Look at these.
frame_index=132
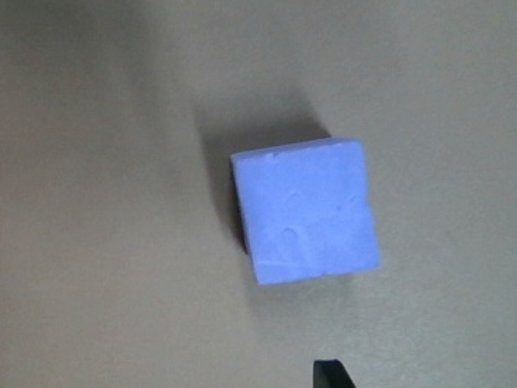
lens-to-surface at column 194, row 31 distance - 299 mm
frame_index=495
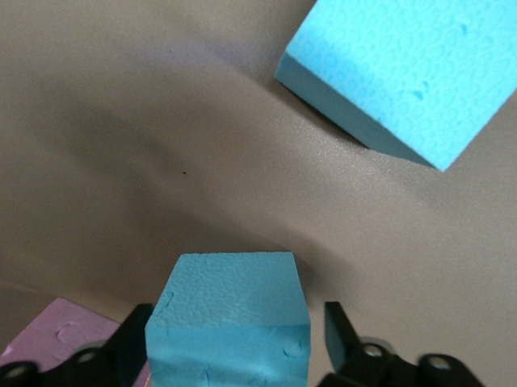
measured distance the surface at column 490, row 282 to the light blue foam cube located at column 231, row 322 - 147 mm
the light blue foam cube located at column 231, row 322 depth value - 108 mm
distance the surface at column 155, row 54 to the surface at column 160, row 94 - 17 mm
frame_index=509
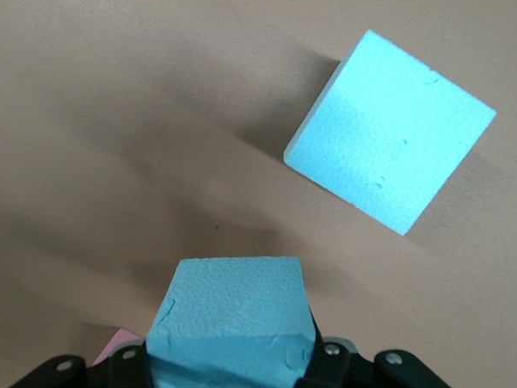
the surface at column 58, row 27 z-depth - 188 mm
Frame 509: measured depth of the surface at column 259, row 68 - 185 mm
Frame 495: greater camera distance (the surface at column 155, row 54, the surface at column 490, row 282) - the surface at column 490, row 282
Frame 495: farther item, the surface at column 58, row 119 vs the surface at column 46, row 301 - the surface at column 46, row 301
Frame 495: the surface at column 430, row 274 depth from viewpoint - 166 mm
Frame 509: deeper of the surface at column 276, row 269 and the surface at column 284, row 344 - the surface at column 276, row 269
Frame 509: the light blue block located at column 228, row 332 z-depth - 115 mm
